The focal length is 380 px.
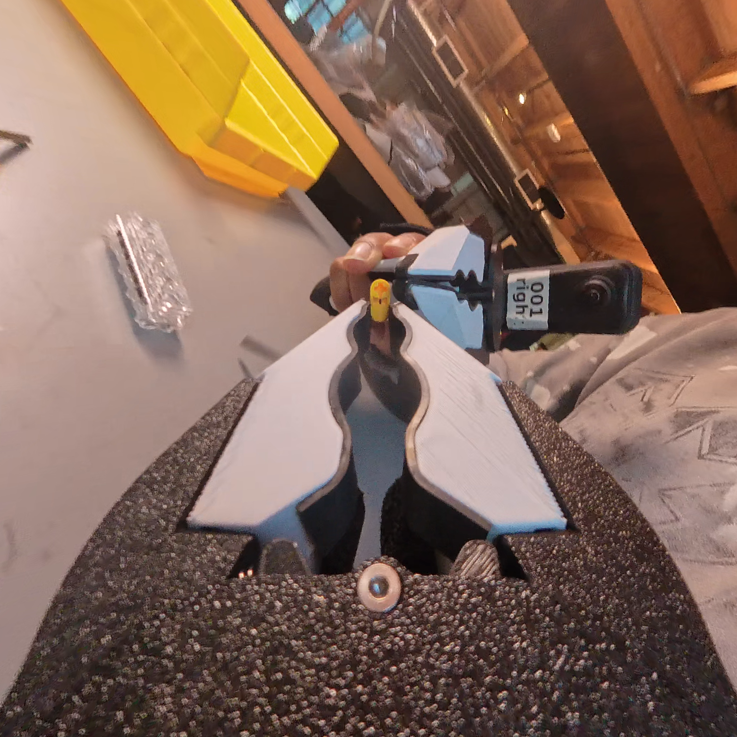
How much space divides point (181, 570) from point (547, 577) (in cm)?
5.5

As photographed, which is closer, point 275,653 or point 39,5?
point 275,653

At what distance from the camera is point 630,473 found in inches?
10.90

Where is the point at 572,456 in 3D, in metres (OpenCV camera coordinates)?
(0.041, 0.017, 0.075)

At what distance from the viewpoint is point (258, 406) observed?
9.0 centimetres

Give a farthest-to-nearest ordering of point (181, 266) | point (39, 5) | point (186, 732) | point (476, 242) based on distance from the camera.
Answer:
1. point (39, 5)
2. point (181, 266)
3. point (476, 242)
4. point (186, 732)

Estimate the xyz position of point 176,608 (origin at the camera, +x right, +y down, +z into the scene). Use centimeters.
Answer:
(-2.5, 3.2, 5.5)

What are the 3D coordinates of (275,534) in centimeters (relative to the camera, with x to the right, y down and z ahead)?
(-1.5, 2.7, 6.6)

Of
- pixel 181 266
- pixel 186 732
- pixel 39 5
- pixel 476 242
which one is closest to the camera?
pixel 186 732

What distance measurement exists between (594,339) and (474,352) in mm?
285

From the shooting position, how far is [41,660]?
0.053 meters

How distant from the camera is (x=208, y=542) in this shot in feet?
0.212

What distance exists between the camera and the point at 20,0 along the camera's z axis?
277 millimetres

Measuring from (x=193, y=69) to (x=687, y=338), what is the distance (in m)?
0.486

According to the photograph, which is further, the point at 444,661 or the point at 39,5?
the point at 39,5

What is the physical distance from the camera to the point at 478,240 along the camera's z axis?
0.649 feet

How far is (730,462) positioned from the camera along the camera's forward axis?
0.792 ft

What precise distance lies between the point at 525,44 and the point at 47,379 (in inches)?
240.31

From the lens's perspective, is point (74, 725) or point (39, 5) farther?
point (39, 5)

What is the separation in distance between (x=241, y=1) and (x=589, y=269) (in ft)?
2.113

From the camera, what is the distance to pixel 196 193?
320 mm

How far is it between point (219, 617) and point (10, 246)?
0.186 m

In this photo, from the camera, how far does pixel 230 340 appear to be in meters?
0.240
